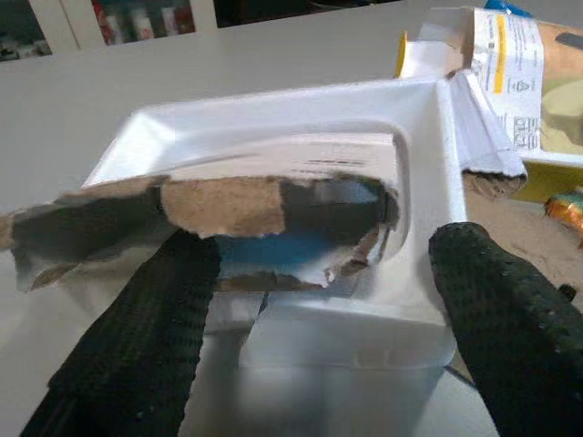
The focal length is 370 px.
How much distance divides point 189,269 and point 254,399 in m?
0.06

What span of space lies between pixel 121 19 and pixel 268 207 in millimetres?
1076

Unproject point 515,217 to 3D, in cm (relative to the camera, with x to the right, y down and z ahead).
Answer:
(8.4, 0.0, 13.9)

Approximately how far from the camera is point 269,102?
0.518ft

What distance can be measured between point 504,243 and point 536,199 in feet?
0.19

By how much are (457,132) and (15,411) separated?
20.2 centimetres

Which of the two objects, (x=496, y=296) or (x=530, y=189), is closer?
(x=496, y=296)

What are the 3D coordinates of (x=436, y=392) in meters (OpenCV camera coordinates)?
(0.045, 0.055, 0.115)

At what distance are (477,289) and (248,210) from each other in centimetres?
5.1

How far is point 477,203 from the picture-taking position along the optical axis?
0.15 m

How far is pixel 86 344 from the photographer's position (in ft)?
0.20

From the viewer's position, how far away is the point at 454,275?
0.286ft

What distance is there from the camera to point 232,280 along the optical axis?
9.4cm

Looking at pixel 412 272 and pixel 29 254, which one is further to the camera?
pixel 412 272

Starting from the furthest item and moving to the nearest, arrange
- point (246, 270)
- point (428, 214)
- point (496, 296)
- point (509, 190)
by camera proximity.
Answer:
1. point (509, 190)
2. point (428, 214)
3. point (246, 270)
4. point (496, 296)

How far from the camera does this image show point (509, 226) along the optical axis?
135 millimetres

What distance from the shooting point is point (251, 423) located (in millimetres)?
113

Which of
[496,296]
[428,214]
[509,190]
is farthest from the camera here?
[509,190]

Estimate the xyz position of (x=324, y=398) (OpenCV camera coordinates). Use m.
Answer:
(0.010, 0.057, 0.116)

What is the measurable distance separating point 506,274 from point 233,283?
0.202 feet

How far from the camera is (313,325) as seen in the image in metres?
0.10

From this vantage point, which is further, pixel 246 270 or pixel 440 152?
pixel 440 152

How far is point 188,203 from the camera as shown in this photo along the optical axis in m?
0.06
